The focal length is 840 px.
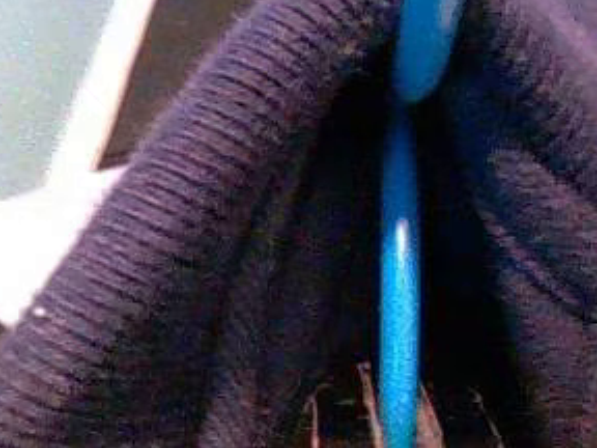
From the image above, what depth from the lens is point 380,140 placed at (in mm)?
87

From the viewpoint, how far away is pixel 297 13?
0.247 feet

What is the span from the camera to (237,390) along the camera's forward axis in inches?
3.50

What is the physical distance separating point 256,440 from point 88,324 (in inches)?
1.00

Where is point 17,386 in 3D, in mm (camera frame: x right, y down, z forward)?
(-25, 14, 73)

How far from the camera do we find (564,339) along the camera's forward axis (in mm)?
92

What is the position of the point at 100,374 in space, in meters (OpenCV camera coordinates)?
(-0.018, 0.013, 0.074)

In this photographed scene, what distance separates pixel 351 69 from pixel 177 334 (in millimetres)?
30

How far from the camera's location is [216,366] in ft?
0.28

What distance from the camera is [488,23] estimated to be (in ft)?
0.26

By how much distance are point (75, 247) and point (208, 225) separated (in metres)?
0.01

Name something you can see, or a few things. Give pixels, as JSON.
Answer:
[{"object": "blue hanger", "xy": [399, 266]}]

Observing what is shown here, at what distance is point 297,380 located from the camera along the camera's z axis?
9.0 cm

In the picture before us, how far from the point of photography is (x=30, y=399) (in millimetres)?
73
